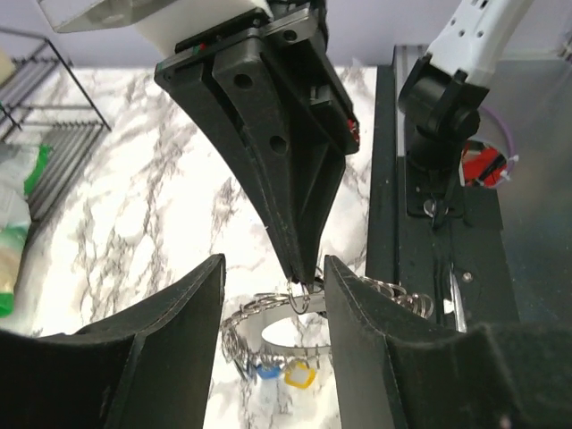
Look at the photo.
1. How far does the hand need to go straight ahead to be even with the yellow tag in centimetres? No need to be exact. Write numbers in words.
Two centimetres.
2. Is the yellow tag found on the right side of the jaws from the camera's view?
Yes.
